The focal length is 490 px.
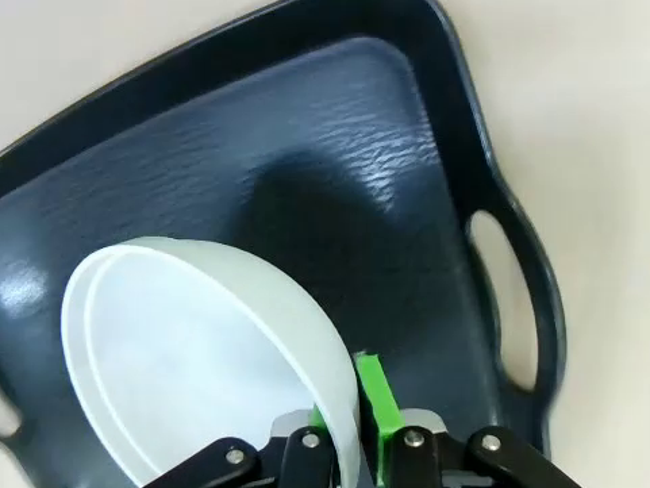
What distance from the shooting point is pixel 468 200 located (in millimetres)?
190

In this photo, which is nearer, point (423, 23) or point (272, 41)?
point (423, 23)

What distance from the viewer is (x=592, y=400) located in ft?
0.707

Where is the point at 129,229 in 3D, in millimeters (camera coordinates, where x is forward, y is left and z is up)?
(245, 103, 8)

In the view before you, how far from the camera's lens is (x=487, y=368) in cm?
22.0

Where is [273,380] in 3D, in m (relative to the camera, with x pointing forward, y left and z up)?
(0.171, 0.019, -0.049)

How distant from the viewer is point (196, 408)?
0.604 feet

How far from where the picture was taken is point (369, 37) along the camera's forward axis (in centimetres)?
18.7

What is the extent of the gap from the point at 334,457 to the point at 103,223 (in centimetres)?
19.8

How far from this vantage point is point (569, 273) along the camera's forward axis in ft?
0.657

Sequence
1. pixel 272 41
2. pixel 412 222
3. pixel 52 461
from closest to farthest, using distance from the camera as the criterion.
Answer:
pixel 272 41 < pixel 412 222 < pixel 52 461

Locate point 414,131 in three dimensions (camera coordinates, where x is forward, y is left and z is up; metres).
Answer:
(0.196, -0.036, 0.046)

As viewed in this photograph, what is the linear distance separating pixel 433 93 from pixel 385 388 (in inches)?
4.56

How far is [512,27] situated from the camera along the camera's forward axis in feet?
0.572

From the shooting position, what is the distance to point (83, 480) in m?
0.333

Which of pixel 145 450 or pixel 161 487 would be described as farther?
pixel 145 450

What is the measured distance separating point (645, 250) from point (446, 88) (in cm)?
11.7

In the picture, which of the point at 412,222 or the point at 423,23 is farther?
the point at 412,222

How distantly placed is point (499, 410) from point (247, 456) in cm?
16.6

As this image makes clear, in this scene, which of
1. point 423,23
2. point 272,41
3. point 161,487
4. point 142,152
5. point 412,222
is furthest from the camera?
point 142,152

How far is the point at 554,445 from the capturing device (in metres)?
0.228

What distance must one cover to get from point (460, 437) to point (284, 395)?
115 millimetres

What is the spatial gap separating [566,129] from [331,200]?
0.347 ft
